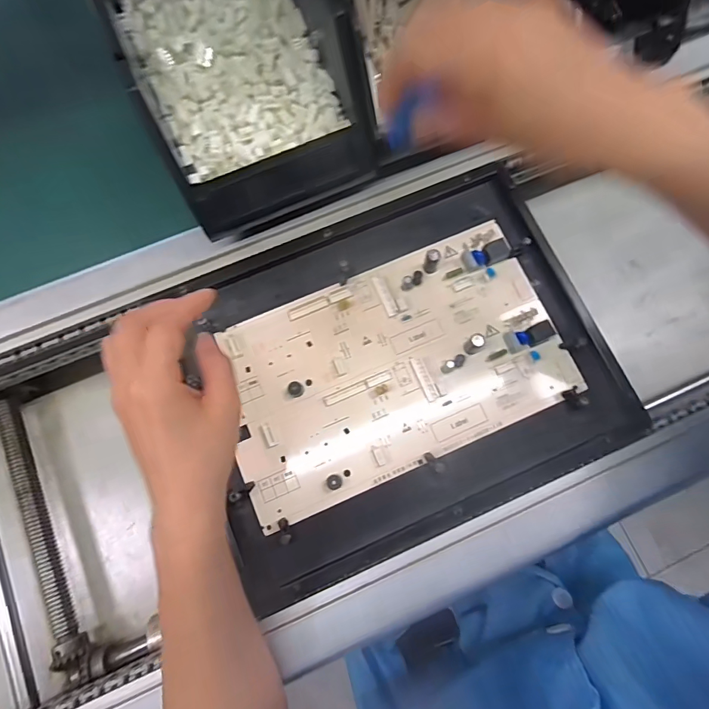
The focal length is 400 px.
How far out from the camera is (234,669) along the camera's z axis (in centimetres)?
23.1

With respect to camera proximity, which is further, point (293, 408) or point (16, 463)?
point (16, 463)

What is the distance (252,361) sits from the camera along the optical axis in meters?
0.351

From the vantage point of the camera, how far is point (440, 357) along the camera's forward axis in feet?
1.130

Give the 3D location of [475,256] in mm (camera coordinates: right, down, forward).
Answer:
(108, -85, 357)

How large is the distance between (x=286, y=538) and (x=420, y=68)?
1.032ft

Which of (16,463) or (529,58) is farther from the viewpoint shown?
(16,463)

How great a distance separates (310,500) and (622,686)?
0.222 m

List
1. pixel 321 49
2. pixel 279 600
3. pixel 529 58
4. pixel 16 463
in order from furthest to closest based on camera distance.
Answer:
pixel 16 463 → pixel 321 49 → pixel 279 600 → pixel 529 58

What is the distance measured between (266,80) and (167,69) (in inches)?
3.04

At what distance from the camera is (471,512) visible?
0.305m

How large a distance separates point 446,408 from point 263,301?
18.5 centimetres

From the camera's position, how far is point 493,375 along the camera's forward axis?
0.339 metres

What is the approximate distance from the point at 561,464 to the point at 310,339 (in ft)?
0.776

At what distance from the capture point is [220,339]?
35.2 cm

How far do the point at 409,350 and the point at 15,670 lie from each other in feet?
1.485

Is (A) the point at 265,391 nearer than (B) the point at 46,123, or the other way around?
(A) the point at 265,391

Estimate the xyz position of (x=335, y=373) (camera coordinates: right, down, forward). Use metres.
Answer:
(-0.015, 0.017, 0.345)

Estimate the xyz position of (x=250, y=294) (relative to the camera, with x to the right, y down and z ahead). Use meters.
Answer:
(-0.090, -0.052, 0.367)

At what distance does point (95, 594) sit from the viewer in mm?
408

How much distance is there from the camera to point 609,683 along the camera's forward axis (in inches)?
7.73

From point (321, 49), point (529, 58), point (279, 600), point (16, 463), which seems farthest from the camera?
point (16, 463)

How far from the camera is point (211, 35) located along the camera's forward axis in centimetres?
36.1
